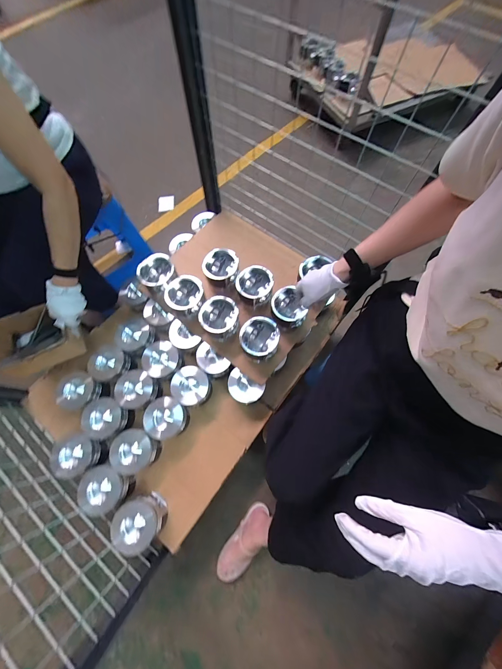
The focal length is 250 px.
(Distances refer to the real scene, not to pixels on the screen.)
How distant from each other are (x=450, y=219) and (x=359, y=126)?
50.45 inches

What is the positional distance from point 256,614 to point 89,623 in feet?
2.053

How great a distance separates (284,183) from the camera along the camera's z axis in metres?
0.714

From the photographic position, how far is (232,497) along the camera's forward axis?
911 millimetres

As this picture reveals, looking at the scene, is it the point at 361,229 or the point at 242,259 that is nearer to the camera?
the point at 361,229

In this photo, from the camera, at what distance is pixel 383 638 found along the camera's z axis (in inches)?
30.77

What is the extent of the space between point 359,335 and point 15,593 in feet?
2.384

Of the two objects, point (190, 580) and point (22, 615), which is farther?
point (190, 580)

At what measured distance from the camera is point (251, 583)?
0.844 m

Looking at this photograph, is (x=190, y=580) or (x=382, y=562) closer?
(x=382, y=562)

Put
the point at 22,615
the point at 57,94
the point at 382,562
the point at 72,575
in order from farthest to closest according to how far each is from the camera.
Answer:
the point at 57,94
the point at 72,575
the point at 22,615
the point at 382,562

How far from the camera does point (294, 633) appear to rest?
0.793 meters

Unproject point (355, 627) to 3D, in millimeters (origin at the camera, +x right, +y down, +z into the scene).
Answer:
(337, 950, 799)

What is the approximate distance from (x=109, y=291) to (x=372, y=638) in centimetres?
147.0

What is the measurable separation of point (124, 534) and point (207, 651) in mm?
566

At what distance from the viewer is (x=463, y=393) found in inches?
11.99

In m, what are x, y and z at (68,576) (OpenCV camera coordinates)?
(-0.348, 0.462, 0.470)

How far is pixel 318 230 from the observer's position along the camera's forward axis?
2.495 feet

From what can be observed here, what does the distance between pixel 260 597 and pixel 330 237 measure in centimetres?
120.1

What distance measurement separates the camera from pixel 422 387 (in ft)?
1.399

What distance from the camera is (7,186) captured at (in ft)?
1.948

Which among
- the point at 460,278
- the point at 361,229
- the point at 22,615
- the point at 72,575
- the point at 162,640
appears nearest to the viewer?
the point at 460,278

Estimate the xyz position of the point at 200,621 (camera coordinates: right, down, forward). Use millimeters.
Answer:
(-163, 920, 789)
